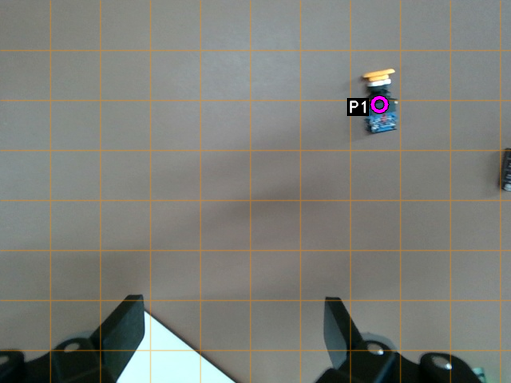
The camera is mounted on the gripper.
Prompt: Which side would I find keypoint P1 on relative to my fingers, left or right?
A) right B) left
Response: A

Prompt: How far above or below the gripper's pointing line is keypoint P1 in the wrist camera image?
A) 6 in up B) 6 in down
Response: A

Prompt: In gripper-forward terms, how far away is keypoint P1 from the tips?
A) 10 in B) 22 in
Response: A

